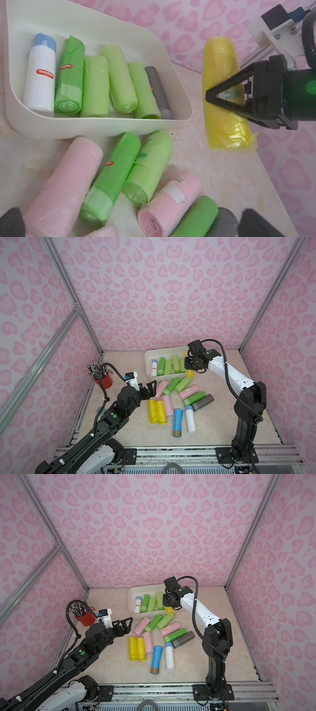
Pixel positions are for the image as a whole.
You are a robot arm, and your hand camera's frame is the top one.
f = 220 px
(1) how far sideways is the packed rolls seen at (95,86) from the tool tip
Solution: 63 millimetres left.
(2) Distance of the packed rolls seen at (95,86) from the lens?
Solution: 395 millimetres.
